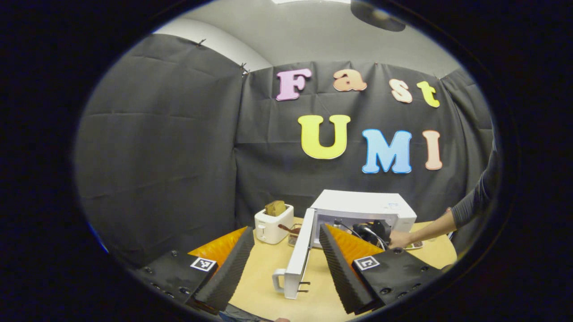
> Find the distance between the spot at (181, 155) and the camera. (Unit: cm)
67.7 centimeters.
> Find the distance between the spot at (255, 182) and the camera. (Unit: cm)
103.8 centimeters.
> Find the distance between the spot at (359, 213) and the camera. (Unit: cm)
45.7 centimeters.
